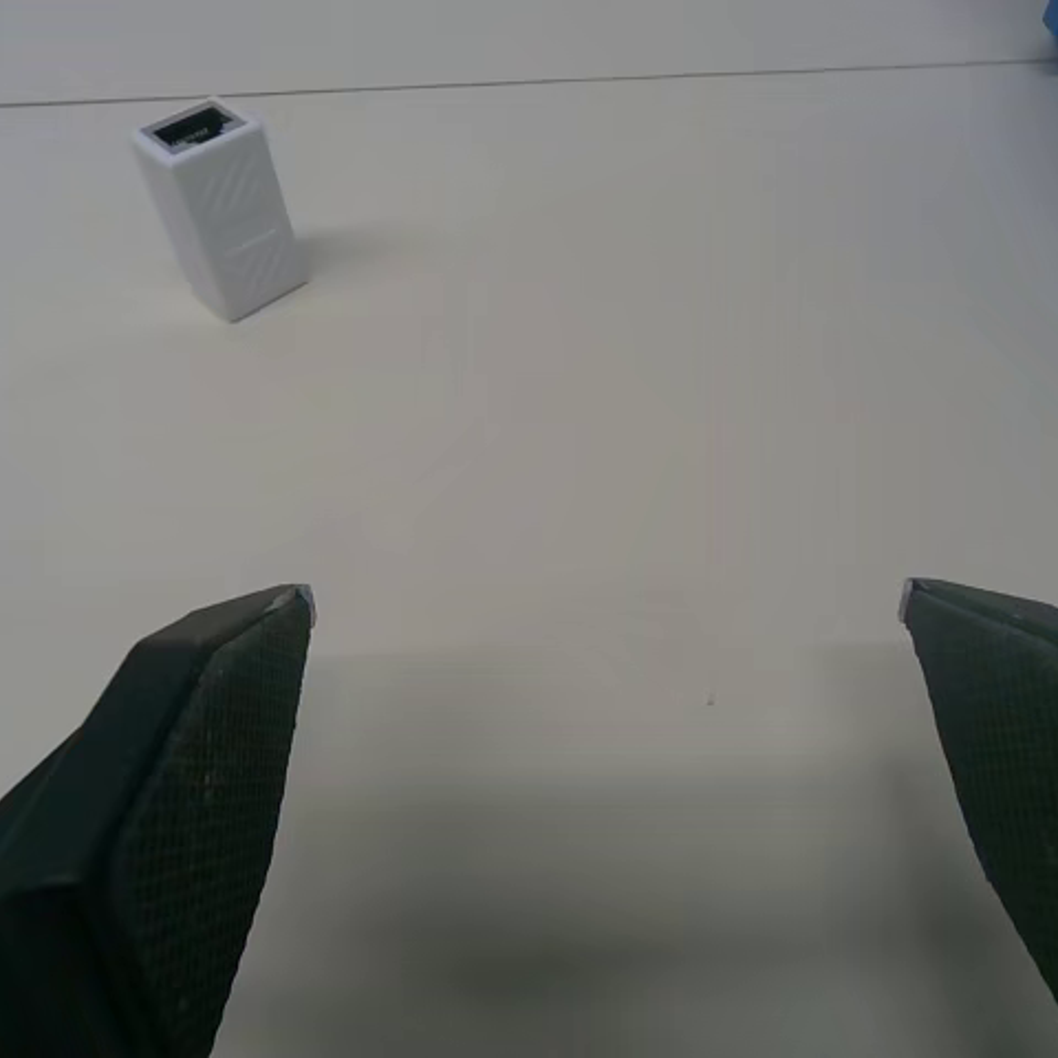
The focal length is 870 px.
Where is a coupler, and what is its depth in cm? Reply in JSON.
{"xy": [223, 210], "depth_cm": 16.7}
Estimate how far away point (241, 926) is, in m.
0.075
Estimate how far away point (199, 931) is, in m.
0.067
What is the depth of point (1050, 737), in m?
0.072
